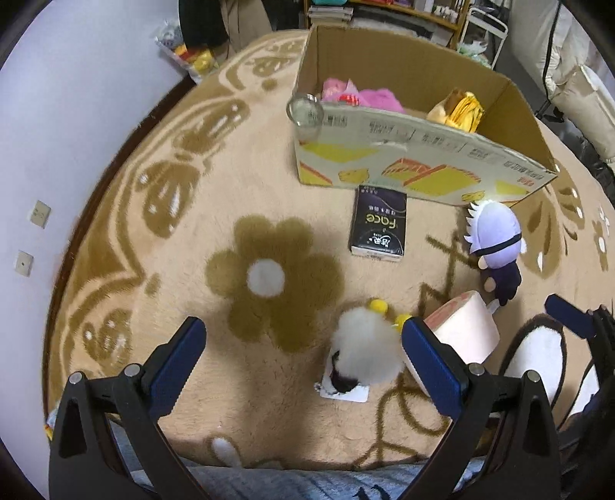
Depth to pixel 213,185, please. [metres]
around 0.235 metres
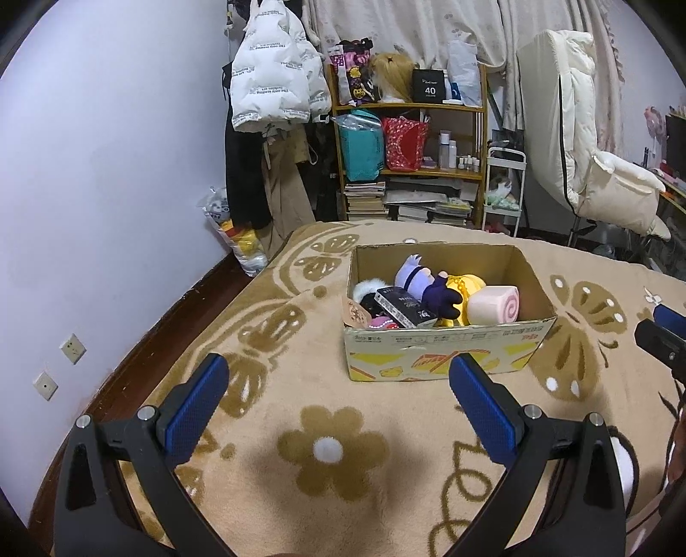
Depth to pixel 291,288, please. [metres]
around 0.503 metres
